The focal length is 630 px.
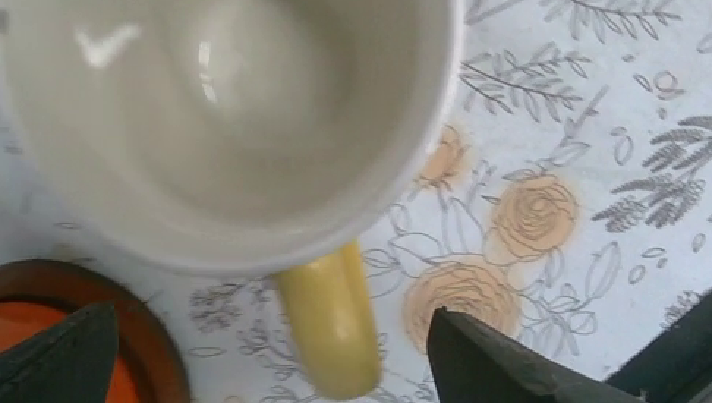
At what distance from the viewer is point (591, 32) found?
210mm

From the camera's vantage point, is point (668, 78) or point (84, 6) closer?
point (84, 6)

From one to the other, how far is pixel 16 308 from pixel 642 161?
215 millimetres

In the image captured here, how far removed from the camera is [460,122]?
0.214m

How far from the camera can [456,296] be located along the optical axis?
22.3 centimetres

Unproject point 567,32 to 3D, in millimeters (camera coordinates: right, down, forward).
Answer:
(65, -52, 210)

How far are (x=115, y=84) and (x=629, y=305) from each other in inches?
7.12

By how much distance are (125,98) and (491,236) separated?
0.425 feet

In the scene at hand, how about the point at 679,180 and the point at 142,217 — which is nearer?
the point at 142,217

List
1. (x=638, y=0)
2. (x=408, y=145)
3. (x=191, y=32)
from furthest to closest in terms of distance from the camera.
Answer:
(x=638, y=0), (x=191, y=32), (x=408, y=145)

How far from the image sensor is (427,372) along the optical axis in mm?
227

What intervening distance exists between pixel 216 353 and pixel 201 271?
13.0 centimetres

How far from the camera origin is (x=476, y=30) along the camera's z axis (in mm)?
209

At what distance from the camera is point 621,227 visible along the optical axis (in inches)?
8.66

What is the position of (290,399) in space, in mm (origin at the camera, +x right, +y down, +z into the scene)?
(-24, 74, 228)

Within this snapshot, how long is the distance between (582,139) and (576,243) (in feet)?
0.113

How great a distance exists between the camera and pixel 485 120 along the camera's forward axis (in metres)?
0.214

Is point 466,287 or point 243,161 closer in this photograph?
point 243,161

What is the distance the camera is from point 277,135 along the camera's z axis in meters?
0.209

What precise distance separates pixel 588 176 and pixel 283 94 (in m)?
0.103

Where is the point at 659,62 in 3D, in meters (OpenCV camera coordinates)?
(0.094, -0.043, 0.212)

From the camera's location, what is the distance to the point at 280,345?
0.225 metres

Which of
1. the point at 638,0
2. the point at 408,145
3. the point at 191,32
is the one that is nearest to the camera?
the point at 408,145
